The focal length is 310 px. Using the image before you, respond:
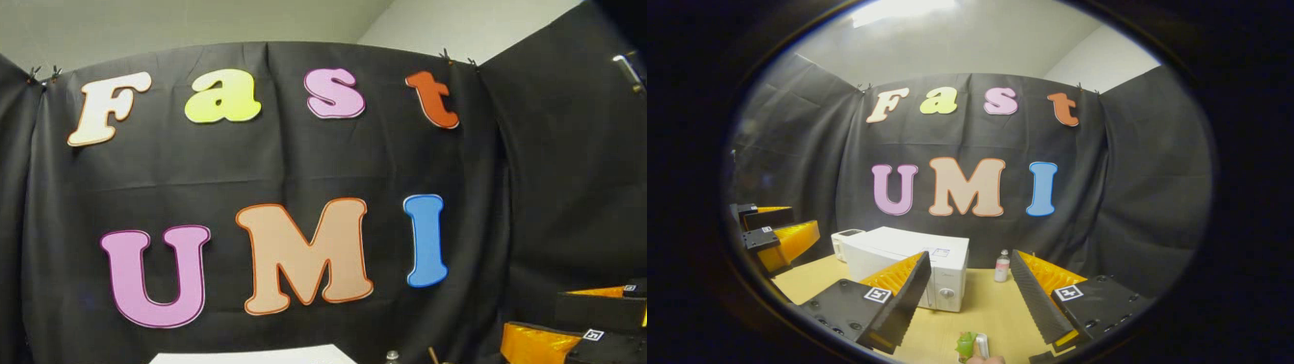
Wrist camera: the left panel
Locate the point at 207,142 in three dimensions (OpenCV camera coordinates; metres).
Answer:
(-0.318, -0.133, 0.821)

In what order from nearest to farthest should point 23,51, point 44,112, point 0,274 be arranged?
point 0,274, point 44,112, point 23,51

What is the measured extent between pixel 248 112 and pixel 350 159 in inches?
13.21

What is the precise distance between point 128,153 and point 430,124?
0.98 metres

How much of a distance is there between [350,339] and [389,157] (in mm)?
606

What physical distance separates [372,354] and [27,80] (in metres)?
1.57

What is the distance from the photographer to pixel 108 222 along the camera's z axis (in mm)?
669

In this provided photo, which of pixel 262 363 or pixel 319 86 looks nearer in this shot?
pixel 262 363

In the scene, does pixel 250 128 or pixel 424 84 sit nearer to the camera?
pixel 250 128

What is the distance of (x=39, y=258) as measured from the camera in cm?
54.9

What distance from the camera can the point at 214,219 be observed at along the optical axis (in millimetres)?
744

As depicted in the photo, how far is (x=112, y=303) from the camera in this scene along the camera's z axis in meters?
0.59

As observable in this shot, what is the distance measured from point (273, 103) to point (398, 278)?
0.68m

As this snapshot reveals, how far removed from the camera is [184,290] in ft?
2.17

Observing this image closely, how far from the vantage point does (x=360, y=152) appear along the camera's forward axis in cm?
91.3

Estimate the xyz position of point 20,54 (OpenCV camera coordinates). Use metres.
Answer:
(-1.636, -1.044, 1.016)

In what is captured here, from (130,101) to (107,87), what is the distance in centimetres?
12.5

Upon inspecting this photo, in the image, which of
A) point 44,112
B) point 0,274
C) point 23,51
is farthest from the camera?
point 23,51

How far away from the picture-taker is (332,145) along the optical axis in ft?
2.94

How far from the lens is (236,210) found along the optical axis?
0.77 metres

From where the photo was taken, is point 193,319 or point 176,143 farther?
point 176,143

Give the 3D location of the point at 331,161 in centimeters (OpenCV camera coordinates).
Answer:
(2.5, -6.7, 87.8)

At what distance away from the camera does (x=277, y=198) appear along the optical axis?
0.81 m
